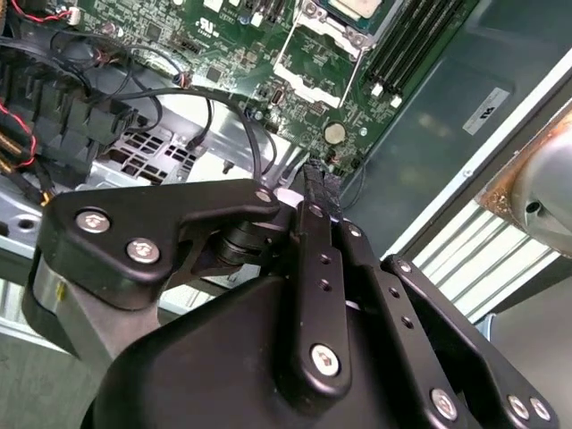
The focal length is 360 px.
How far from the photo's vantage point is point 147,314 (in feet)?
0.234

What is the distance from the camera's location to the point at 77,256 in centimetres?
6.6

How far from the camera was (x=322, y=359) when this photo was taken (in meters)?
0.062

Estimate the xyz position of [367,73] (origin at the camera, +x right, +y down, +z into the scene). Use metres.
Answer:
(0.073, -0.122, 0.309)

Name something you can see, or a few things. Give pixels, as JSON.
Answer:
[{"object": "cpu cover", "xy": [304, 89]}]

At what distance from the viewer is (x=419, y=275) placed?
0.383 feet

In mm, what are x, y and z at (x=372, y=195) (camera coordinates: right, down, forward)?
(75, -15, 304)

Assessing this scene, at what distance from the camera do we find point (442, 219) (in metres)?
0.214

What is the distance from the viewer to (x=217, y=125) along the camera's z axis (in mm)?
353

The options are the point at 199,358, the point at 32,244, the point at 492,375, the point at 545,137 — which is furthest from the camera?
the point at 545,137

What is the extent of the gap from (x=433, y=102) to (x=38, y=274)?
0.287 m

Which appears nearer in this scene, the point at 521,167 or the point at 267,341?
the point at 267,341

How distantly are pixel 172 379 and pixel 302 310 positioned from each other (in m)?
0.028

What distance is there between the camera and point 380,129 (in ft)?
1.109

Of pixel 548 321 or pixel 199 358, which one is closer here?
pixel 199 358

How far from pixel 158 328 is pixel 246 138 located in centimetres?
31.2

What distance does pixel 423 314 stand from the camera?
106 mm

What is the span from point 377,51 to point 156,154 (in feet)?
0.712
